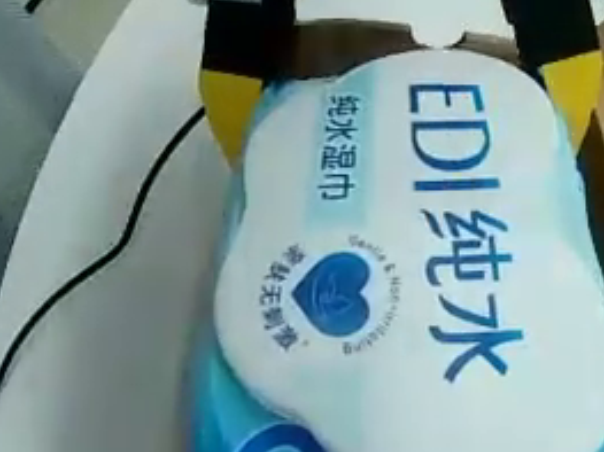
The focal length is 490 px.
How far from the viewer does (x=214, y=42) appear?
136mm

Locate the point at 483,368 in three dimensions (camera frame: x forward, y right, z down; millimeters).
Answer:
(73, 29, 23)

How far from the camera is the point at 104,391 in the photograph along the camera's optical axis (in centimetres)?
23.4

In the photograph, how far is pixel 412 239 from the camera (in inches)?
3.56

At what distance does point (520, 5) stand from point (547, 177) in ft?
0.184

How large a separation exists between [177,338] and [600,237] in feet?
0.707

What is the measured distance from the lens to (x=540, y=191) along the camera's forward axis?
92mm

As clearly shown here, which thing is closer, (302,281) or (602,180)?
(302,281)

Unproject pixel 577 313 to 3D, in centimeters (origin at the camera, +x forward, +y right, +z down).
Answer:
(7.5, 4.9, 1.5)

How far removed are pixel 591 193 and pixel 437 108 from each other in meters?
0.136

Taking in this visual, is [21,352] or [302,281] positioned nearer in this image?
[302,281]

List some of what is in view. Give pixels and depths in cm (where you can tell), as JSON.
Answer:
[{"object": "black cable", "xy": [79, 276]}, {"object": "pack", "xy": [403, 326], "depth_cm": 8.0}]

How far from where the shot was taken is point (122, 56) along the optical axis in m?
0.359

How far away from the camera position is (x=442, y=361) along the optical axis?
0.075 m

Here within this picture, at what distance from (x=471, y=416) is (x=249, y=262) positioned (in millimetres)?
51

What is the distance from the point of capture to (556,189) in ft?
0.305

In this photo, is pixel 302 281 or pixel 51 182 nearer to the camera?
pixel 302 281

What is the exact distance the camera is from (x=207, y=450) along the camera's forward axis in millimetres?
82
